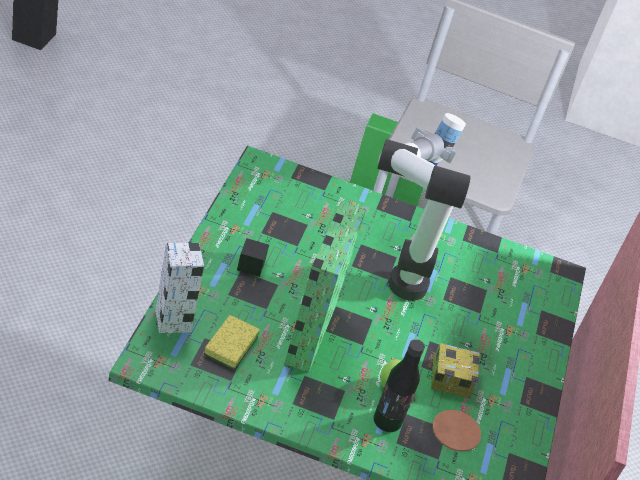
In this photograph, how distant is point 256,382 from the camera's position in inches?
94.18

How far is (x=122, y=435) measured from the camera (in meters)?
3.276

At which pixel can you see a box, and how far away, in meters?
[324, 286], 2.274 meters

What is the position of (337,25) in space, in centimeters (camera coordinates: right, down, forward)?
(7.4, -91.2, 502.5)

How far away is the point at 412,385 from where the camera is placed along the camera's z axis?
2279mm

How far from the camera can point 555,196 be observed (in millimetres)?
4473

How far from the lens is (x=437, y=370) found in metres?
2.447

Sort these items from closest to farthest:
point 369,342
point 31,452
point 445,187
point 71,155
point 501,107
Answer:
point 445,187 → point 369,342 → point 31,452 → point 71,155 → point 501,107

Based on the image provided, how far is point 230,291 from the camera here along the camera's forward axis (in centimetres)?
256.2

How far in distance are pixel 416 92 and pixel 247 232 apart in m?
2.226

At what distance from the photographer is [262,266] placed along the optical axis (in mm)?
2596

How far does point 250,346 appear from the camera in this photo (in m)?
2.451

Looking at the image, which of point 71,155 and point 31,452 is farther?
point 71,155

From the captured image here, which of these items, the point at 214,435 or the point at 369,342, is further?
the point at 214,435

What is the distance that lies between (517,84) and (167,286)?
5.965 feet

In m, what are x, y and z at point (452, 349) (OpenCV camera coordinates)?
(0.280, 0.231, 2.498)

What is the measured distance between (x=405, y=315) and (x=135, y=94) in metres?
2.103

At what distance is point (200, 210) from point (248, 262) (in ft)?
4.750

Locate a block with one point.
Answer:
[253, 257]
